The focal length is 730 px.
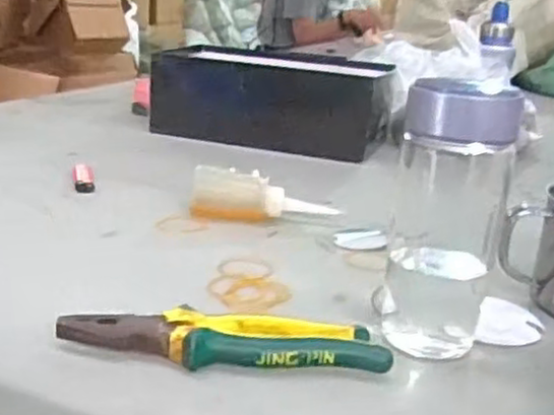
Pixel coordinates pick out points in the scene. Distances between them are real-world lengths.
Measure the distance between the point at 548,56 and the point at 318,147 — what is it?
3.317 feet

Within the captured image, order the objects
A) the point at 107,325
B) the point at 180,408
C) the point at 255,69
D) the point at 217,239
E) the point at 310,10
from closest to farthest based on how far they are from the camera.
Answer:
the point at 180,408 → the point at 107,325 → the point at 217,239 → the point at 255,69 → the point at 310,10

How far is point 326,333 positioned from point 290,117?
56.0 cm

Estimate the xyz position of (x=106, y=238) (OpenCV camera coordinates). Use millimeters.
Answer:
(-152, 28, 647)

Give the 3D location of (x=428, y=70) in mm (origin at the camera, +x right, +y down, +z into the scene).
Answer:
(242, -220, 1201)

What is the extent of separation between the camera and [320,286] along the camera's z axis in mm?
580

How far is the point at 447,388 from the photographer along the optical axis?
1.461 ft

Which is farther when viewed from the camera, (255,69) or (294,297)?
(255,69)

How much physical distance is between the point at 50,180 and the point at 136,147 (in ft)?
0.57

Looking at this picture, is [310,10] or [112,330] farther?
[310,10]

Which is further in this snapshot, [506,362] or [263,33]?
[263,33]

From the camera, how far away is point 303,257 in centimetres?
63.0

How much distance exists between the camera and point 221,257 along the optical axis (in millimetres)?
622

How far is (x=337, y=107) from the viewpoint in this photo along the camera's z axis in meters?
0.98

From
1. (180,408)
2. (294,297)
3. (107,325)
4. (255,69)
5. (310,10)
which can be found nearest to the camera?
(180,408)

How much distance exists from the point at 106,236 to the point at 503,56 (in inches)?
32.14

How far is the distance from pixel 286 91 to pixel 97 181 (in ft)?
1.02

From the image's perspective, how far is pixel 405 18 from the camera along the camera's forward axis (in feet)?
5.73

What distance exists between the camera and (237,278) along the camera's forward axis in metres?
0.57

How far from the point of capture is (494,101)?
43.5 centimetres

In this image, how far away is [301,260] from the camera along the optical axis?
2.053 ft

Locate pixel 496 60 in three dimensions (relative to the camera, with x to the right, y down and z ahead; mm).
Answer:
(354, -237, 1212)

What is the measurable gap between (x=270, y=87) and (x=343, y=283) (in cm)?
46.7
